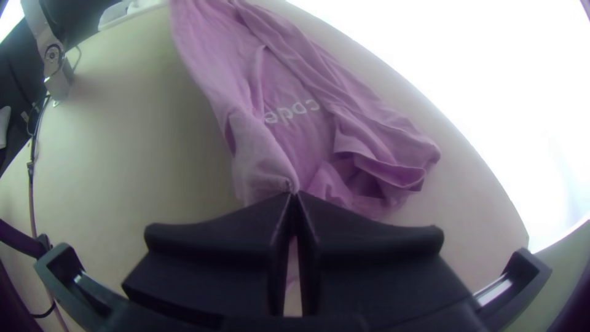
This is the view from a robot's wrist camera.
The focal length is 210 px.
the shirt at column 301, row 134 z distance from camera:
11 inches
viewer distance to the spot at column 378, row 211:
8 inches
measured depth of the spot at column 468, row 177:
11 inches
